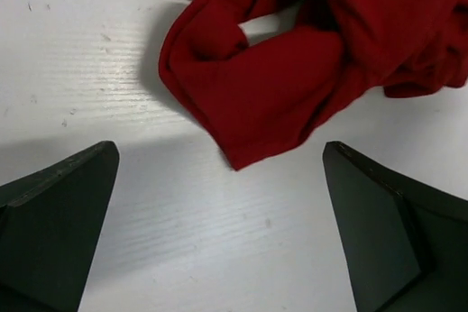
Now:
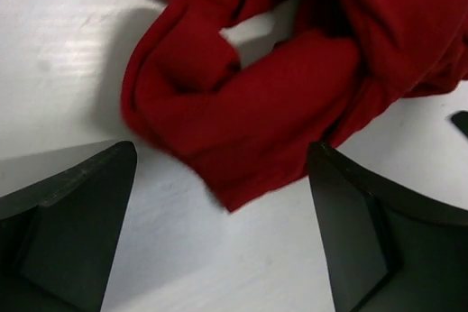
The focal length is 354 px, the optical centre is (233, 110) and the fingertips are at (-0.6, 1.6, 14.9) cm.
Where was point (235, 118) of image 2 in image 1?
[241, 83]
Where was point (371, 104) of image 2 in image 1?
[353, 86]
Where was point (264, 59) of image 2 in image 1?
[266, 41]
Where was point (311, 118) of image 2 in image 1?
[304, 93]
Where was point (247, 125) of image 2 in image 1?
[250, 89]
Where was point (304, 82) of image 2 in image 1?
[296, 62]
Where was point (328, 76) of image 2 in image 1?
[317, 59]
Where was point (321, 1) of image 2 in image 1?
[316, 6]
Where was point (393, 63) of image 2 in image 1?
[370, 52]
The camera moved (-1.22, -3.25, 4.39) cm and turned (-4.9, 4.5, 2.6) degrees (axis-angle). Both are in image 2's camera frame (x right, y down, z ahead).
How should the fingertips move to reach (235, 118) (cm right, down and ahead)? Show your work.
In image 1: (241, 83)
Lens distortion: small
Without the rotation = (241, 83) rotated by (4.9, -4.5, -2.6) degrees = (211, 53)
Parallax in y = 53 − 118 = -65 px
Pixels from centre = 53 − 110 = -57 px
Depth = (focal length × move down − pixels from centre × move ahead) / parallax = (354 × (-3.25) − (-57) × 4.39) / (-65) = (-1150.5 − (-250.23)) / (-65) = -900.27 / (-65) = 13.9 cm
Right of the camera = (x − centre x) × depth / focal length = (235 − 233) × 13.9 / 354 = 0.1 cm
Down from the camera = (y − centre y) × depth / focal length = (118 − 110) × 13.9 / 354 = 0.3 cm
Offset = (right, down, depth) − fingertips = (0.1, 0.3, 13.9) − (-0.6, 1.6, 14.9) = (0.7, -1.3, -1.0) cm
Between the fingers? maybe
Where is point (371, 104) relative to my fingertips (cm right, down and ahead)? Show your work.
In image 1: (353, 86)
Lens distortion: small
Without the rotation = (353, 86) rotated by (4.9, -4.5, -2.6) degrees = (322, 51)
Parallax in y = 51 − 104 = -53 px
Pixels from centre = 51 − 110 = -59 px
Depth = (focal length × move down − pixels from centre × move ahead) / parallax = (354 × (-3.25) − (-59) × 4.39) / (-53) = (-1150.5 − (-259.01)) / (-53) = -891.49 / (-53) = 16.8 cm
Right of the camera = (x − centre x) × depth / focal length = (371 − 233) × 16.8 / 354 = 6.5 cm
Down from the camera = (y − centre y) × depth / focal length = (104 − 110) × 16.8 / 354 = -0.3 cm
Offset = (right, down, depth) − fingertips = (6.5, -0.3, 16.8) − (-0.6, 1.6, 14.9) = (7.1, -1.9, 1.9) cm
Between the fingers? no
